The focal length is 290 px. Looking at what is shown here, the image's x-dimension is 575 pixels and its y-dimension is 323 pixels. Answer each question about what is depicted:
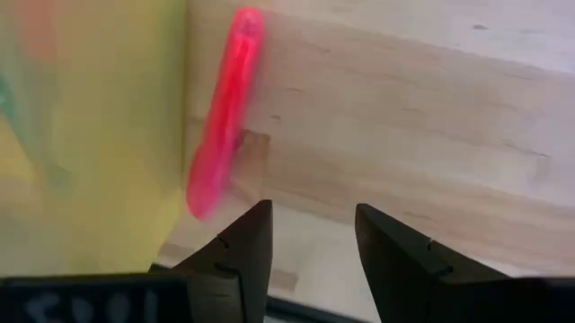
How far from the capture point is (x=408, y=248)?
0.231 feet

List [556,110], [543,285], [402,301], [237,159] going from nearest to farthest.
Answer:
[543,285]
[402,301]
[556,110]
[237,159]

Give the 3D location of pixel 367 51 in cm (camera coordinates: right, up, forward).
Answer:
(2.5, 3.7, 9.4)

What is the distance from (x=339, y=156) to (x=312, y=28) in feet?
0.156

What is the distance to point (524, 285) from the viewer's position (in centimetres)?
4.0

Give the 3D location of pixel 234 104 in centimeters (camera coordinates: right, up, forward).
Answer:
(-2.1, 2.2, 10.9)

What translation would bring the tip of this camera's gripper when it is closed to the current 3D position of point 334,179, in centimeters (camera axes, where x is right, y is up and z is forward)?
(0.8, 1.3, 1.1)

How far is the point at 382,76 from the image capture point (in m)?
0.097

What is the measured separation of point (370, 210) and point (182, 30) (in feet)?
0.295

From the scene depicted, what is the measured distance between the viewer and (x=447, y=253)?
6.8cm

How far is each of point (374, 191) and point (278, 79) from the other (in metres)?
0.059

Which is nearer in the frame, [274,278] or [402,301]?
[402,301]

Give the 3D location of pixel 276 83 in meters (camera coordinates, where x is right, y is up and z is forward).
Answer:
(-0.005, 0.029, 0.105)

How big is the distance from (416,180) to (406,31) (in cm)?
5.5

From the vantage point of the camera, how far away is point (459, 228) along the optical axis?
0.395ft

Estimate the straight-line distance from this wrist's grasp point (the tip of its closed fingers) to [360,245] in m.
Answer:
0.020

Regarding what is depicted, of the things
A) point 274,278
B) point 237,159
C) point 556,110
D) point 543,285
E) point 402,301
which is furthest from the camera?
point 274,278

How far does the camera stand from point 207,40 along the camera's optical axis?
0.102 meters

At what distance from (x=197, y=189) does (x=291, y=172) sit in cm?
4.5

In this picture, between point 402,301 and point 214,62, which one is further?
point 214,62

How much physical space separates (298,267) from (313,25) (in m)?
0.114

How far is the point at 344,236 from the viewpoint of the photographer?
0.135 metres

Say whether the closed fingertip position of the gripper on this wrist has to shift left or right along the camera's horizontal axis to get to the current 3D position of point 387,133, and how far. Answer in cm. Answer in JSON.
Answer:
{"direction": "right", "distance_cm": 2.6}

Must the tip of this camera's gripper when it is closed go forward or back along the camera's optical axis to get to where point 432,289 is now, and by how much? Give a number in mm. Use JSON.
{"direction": "back", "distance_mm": 50}

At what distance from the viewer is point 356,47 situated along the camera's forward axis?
0.309 ft

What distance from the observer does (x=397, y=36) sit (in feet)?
0.296
